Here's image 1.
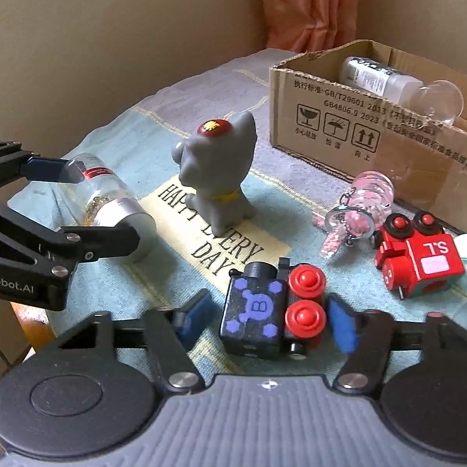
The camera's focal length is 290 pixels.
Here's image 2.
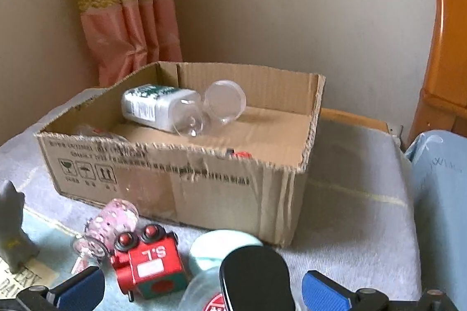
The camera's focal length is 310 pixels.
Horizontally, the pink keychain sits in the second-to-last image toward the right.
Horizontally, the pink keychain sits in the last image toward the left.
